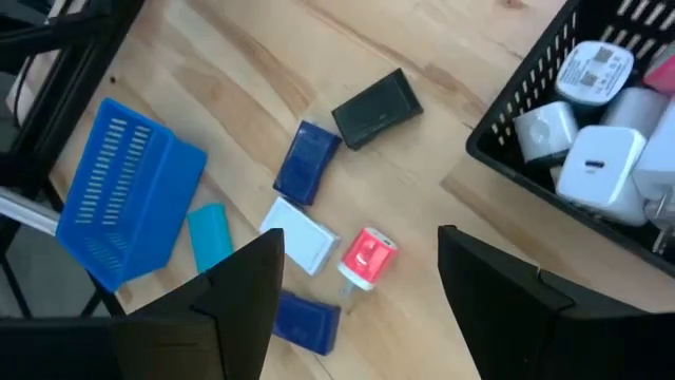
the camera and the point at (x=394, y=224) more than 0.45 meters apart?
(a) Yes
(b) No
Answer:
(b)
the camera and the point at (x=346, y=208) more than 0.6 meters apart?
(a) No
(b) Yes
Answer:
(a)
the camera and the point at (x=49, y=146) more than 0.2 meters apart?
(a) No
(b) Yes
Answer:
(b)
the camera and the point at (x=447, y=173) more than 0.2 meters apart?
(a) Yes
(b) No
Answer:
(a)
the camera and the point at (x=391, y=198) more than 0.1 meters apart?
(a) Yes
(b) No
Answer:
(a)
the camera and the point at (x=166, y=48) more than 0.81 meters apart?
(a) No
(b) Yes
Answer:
(a)
